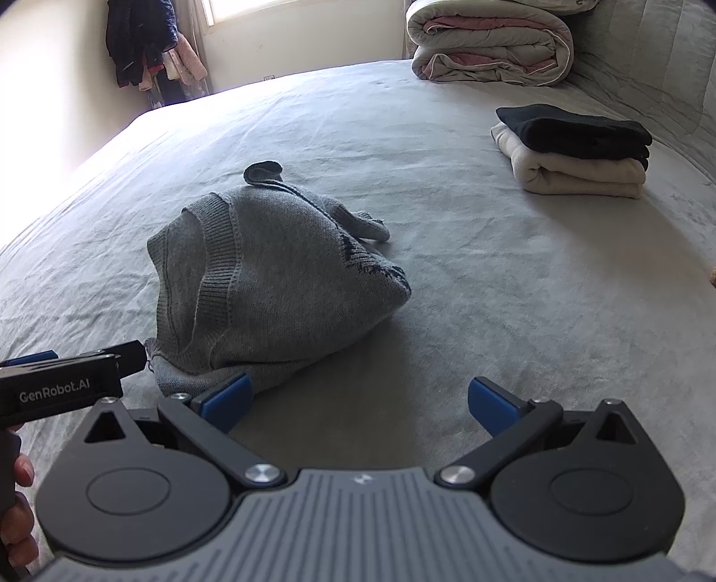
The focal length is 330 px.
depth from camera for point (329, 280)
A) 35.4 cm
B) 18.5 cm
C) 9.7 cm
B

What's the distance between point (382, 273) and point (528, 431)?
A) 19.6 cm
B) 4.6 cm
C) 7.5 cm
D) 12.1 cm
D

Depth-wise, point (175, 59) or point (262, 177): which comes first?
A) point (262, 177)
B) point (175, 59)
A

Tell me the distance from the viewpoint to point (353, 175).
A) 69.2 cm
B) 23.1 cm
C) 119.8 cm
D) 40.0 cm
D

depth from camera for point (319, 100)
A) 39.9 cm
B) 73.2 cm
B

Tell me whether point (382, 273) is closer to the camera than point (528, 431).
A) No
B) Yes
A

